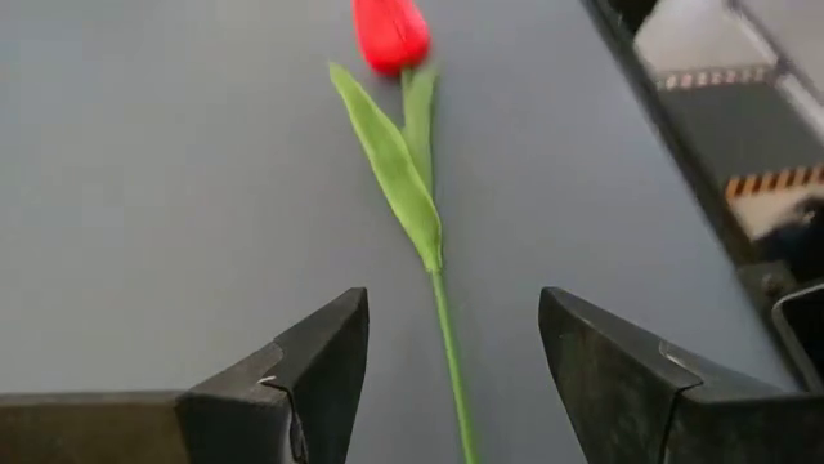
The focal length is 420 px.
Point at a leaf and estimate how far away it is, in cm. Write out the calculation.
Position in the image: (381, 141)
Edges: (373, 172), (409, 155)
Apparent span = √((409 − 373)² + (172 − 155)²) = 40 px
Physical span ≈ 1.7 cm
Depth = focal length × physical span ÷ apparent span = 420 × 1.7 ÷ 40 = 17.9 cm
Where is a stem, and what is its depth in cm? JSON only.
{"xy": [465, 424], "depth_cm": 14.4}
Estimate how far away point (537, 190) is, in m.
0.192
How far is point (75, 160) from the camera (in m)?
0.178
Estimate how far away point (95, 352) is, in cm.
14.4
